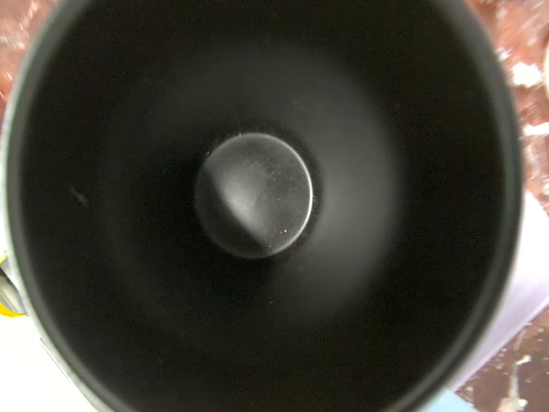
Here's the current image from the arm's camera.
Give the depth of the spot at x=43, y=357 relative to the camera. Approx. 17.7 cm.
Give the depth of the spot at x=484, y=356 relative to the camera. Approx. 20.8 cm.
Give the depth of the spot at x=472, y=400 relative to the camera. Approx. 21.7 cm.
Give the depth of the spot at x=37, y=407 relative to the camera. Approx. 17.4 cm.
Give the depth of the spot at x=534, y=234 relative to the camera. Approx. 22.4 cm.
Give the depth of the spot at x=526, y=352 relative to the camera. Approx. 22.5 cm.
